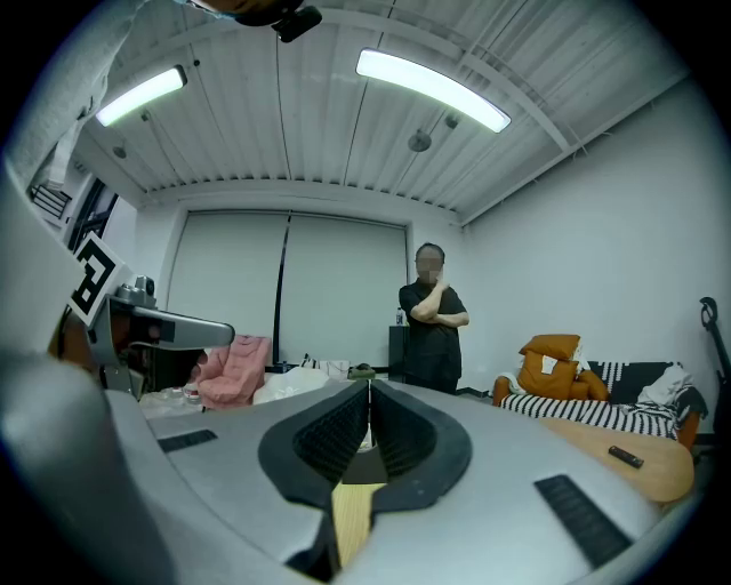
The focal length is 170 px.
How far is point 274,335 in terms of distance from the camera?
195.1 centimetres

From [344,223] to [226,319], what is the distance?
6.779ft

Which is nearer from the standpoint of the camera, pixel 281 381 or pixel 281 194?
pixel 281 381

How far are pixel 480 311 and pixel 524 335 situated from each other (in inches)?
30.68

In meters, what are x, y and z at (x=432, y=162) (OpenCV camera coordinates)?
(0.770, -1.577, 1.705)

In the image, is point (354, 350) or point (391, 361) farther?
point (354, 350)

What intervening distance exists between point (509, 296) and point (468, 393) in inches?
61.29

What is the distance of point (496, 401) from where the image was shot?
1300mm

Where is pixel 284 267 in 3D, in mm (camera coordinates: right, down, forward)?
(-1083, -350, 2124)

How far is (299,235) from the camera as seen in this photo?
223.6 cm

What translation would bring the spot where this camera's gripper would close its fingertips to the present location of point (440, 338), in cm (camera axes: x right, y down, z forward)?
(41.5, 19.5, 81.0)

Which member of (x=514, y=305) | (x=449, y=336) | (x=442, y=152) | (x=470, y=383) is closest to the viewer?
(x=449, y=336)

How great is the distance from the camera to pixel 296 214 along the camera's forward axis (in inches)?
88.89

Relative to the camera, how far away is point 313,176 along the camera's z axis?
2.017m

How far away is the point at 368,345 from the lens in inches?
86.20

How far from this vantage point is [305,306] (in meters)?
2.110

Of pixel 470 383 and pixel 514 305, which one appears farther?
pixel 470 383

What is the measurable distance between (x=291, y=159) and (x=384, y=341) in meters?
2.600

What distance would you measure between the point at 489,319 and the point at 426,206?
77.71 inches

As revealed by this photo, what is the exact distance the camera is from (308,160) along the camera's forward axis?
175.0 cm

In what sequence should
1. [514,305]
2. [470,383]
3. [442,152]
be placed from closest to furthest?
[442,152], [514,305], [470,383]

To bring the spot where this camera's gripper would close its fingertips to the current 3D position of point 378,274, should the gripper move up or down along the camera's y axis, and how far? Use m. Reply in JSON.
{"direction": "up", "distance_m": 0.330}

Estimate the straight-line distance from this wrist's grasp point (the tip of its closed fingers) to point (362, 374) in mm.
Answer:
2055

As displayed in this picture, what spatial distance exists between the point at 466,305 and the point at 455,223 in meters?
1.390

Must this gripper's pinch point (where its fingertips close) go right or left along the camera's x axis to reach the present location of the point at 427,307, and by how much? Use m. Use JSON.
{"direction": "right", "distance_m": 0.314}

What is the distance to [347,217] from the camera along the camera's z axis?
243.7 cm

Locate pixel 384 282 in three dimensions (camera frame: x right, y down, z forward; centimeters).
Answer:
(23.0, -16.5, 239.3)
